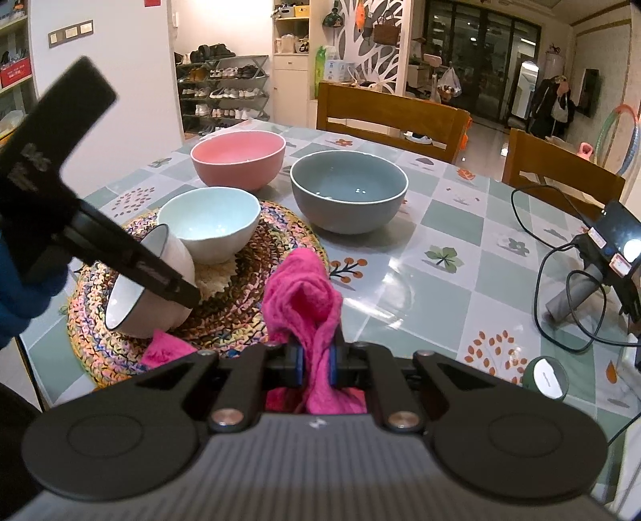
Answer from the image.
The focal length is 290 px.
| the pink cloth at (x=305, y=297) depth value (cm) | 12 |
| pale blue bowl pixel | (x=208, y=221) |
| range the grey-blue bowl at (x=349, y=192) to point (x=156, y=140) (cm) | 159 |
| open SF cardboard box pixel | not in view |
